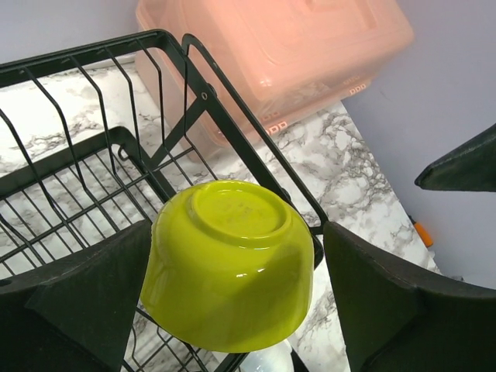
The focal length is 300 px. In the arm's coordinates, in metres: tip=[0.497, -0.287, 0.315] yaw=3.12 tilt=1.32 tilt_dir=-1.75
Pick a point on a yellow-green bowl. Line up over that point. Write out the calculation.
Yellow-green bowl: at (229, 275)
Spot straight below the gripper: (235, 229)
Gap right in the image ≈ -0.003 m
Gap up in the image ≈ -0.022 m
Image right, in the arm's axes = (cos(yaw), sin(yaw)) = (cos(3.12), sin(3.12)) = (-1.000, 0.022)
Image up, in the arm's axes = (-sin(yaw), cos(yaw)) = (-0.022, -1.000)
Move = gap right × image right + gap up × image up = -0.003 × (-1.000, 0.022) + (-0.022) × (-0.022, -1.000) = (0.003, 0.022) m
Target = tip + move = (0.497, -0.287) + (0.003, 0.022) = (0.500, -0.265) m
Length of the move = √(0.003² + 0.022²) = 0.022 m
Lined up already (within 0.02 m)? 0.022 ≥ 0.02, so no
